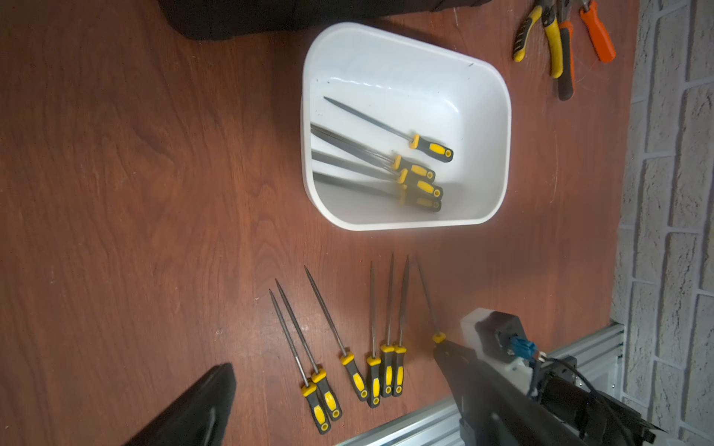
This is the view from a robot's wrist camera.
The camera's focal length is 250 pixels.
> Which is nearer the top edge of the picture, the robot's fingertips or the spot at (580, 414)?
the robot's fingertips
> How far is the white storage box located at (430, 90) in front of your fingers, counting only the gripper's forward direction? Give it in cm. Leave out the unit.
29.1
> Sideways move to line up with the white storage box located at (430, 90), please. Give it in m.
right 0.098
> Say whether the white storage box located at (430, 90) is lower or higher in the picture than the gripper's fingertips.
higher
